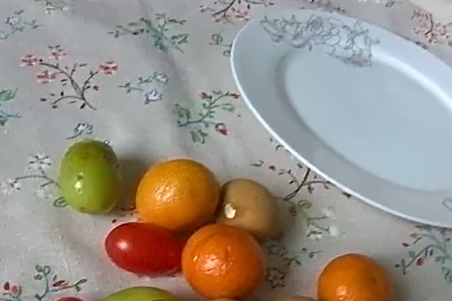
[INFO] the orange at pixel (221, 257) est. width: 0.031 m.
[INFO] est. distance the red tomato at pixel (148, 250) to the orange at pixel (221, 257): 0.030 m.
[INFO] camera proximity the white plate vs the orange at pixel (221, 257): The orange.
